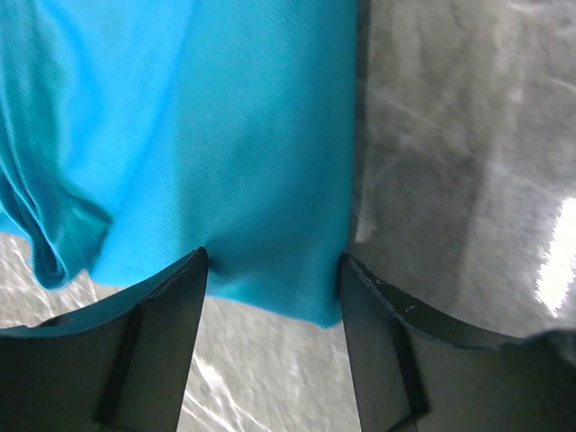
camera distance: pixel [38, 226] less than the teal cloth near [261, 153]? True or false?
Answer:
False
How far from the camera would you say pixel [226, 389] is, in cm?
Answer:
Roughly 20.4 centimeters from the viewpoint.
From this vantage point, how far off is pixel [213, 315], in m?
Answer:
Its depth is about 0.196 meters.
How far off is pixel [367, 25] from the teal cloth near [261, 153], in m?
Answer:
Best guess: 0.062 meters.
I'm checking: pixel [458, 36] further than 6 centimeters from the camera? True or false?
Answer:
True
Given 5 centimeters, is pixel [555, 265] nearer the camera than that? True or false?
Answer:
False
